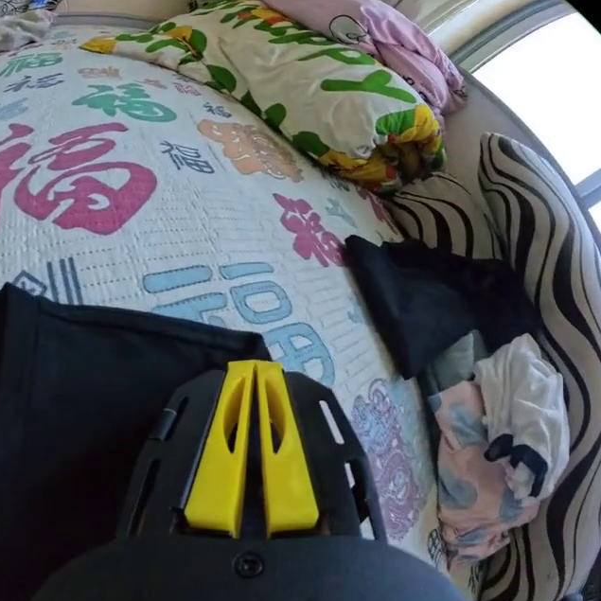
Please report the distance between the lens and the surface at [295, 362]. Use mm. 220 millimeters
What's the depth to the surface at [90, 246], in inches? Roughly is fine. 6 inches
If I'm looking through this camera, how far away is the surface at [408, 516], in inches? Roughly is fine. 9 inches
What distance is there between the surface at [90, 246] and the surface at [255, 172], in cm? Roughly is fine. 26 centimeters
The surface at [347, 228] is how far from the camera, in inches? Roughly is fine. 18 inches
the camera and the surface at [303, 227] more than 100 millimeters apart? yes
